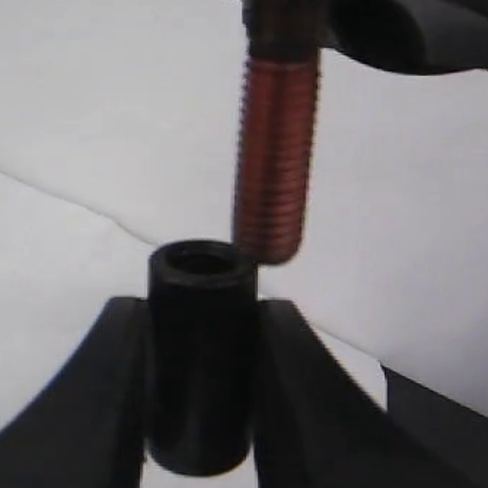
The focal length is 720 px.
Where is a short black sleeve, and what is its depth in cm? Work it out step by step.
Pixel: (201, 375)
Edges: (203, 241), (203, 477)
Size in the image = 477 − 241 = 236 px
Actual size ≈ 3.6 cm
Depth = focal length × actual size ÷ size in the image = 720 × 3.6 ÷ 236 = 11.0 cm
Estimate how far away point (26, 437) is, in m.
0.076
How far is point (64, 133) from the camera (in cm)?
71.9
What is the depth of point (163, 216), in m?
0.720
